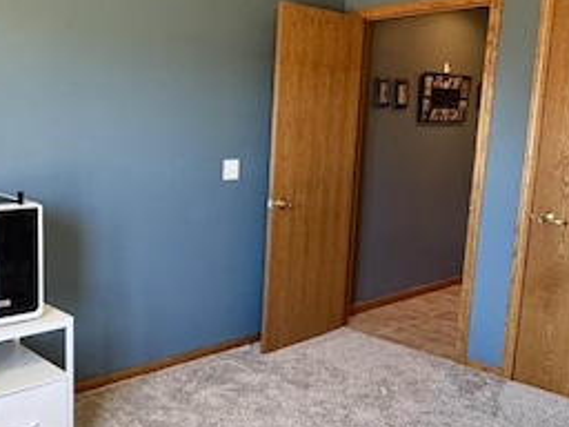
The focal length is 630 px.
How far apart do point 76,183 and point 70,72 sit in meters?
0.52

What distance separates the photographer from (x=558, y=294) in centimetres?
363

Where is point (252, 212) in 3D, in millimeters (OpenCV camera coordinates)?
(-221, -4, 3872)

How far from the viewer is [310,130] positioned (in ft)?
12.7

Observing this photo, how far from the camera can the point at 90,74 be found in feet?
9.47

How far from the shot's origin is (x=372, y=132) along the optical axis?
185 inches

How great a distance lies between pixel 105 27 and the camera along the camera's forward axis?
2.92 metres

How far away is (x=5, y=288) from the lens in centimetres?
226

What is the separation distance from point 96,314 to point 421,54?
10.5 feet

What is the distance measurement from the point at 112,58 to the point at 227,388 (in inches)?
70.0

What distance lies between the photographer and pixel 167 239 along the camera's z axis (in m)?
3.37

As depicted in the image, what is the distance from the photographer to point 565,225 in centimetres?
359

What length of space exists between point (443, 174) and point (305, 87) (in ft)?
6.64

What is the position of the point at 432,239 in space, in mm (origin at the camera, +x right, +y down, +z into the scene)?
(1131, 214, 5466)

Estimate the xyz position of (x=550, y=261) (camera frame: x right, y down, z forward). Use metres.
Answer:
(1.33, 0.25, 3.64)

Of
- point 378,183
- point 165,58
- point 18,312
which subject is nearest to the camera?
point 18,312

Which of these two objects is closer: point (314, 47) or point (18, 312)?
point (18, 312)

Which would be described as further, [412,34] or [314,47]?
[412,34]

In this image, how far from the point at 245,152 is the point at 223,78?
461 mm

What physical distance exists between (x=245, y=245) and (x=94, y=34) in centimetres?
157

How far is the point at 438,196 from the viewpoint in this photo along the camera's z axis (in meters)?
5.43

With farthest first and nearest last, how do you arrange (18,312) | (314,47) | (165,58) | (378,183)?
(378,183), (314,47), (165,58), (18,312)
